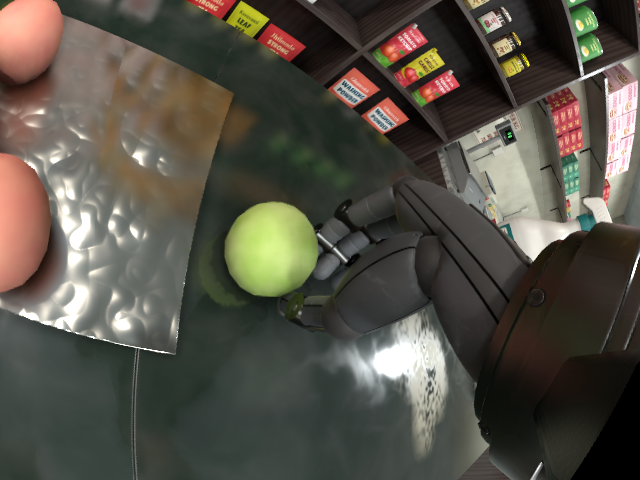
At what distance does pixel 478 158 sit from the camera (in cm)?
177.6

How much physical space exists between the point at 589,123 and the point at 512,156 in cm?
69.4

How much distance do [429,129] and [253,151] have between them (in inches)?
56.81

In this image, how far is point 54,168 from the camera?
0.282 feet

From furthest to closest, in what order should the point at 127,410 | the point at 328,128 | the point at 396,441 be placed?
1. the point at 328,128
2. the point at 396,441
3. the point at 127,410

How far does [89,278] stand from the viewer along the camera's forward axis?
9.0cm

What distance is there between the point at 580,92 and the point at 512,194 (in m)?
1.195

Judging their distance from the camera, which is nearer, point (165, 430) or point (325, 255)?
point (165, 430)

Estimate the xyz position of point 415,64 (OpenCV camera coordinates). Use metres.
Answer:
(0.371, -0.682, 0.925)

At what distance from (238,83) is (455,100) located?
1.477m

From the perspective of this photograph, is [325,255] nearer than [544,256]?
No

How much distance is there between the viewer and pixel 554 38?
0.773 metres

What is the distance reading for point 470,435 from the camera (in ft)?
0.942

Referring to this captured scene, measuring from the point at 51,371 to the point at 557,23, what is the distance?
1.562 metres

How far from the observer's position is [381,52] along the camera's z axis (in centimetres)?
88.8

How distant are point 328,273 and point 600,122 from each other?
207.8cm

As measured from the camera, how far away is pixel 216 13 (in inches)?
28.95

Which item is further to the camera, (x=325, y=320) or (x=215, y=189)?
(x=215, y=189)

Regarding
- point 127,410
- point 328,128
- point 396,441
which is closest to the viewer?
point 127,410

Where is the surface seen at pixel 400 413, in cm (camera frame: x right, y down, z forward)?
(6.7, 14.5, 20.2)

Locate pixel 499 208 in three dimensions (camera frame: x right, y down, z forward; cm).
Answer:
(173.2, -30.4, 237.8)

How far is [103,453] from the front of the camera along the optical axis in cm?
6.9

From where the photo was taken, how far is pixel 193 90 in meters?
0.154
